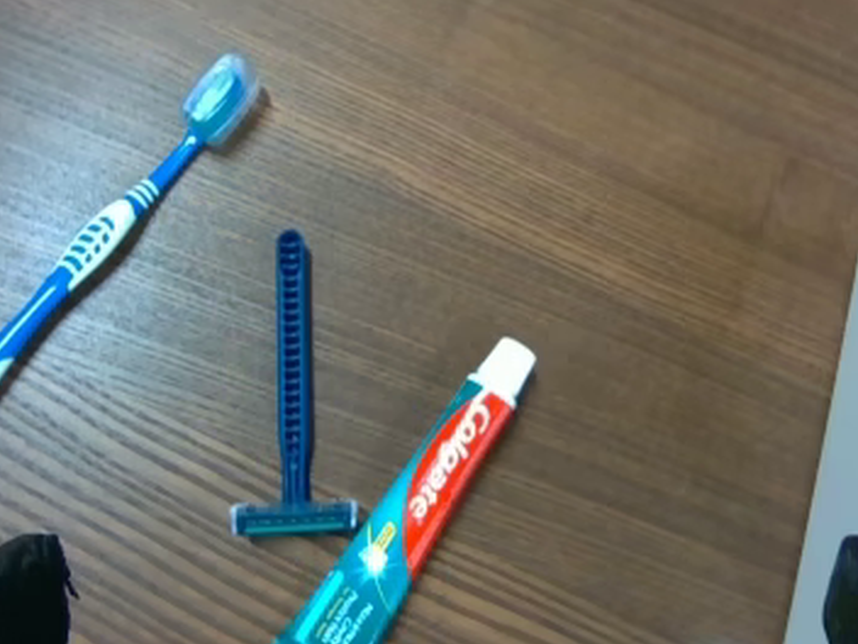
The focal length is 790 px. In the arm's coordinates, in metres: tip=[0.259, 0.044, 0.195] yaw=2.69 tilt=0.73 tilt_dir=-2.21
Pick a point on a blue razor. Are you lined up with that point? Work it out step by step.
Blue razor: pixel (301, 515)
Where the gripper would land if lowered vertically: (357, 528)
Gap right in the picture ≈ -0.020 m
Gap up in the picture ≈ 0.005 m
Picture right, in the arm's axes = (cos(yaw), sin(yaw)) = (cos(2.69), sin(2.69)) = (-0.900, 0.436)
Picture up, in the arm's axes = (-sin(yaw), cos(yaw)) = (-0.436, -0.900)
Move = gap right × picture right + gap up × picture up = -0.020 × (-0.900, 0.436) + 0.005 × (-0.436, -0.900) = (0.016, -0.013) m
Target = tip + move = (0.259, 0.044) + (0.016, -0.013) = (0.275, 0.031) m
Length of the move = √(0.016² + (-0.013)²) = 0.021 m
Lined up (within 0.02 m)? 0.021 ≥ 0.02, so no
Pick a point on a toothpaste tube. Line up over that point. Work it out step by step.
Toothpaste tube: pixel (330, 642)
Where the gripper would land if lowered vertically: (357, 528)
Gap right in the picture ≈ -0.008 m
Gap up in the picture ≈ -0.038 m
Picture right, in the arm's axes = (cos(yaw), sin(yaw)) = (cos(2.69), sin(2.69)) = (-0.900, 0.436)
Picture up, in the arm's axes = (-sin(yaw), cos(yaw)) = (-0.436, -0.900)
Move = gap right × picture right + gap up × picture up = -0.008 × (-0.900, 0.436) + (-0.038) × (-0.436, -0.900) = (0.024, 0.031) m
Target = tip + move = (0.259, 0.044) + (0.024, 0.031) = (0.283, 0.075) m
Length of the move = √(0.024² + 0.031²) = 0.039 m
Lined up already (within 0.02 m)? 0.039 ≥ 0.02, so no
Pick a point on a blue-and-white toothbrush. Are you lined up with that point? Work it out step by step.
Blue-and-white toothbrush: pixel (225, 93)
Where the gripper would land if lowered vertically: (357, 528)
Gap right in the picture ≈ -0.057 m
Gap up in the picture ≈ 0.161 m
Picture right, in the arm's axes = (cos(yaw), sin(yaw)) = (cos(2.69), sin(2.69)) = (-0.900, 0.436)
Picture up, in the arm's axes = (-sin(yaw), cos(yaw)) = (-0.436, -0.900)
Move = gap right × picture right + gap up × picture up = -0.057 × (-0.900, 0.436) + 0.161 × (-0.436, -0.900) = (-0.019, -0.170) m
Target = tip + move = (0.259, 0.044) + (-0.019, -0.170) = (0.240, -0.126) m
Length of the move = √((-0.019)² + (-0.170)²) = 0.171 m
Lined up (within 0.02 m)? 0.171 ≥ 0.02, so no
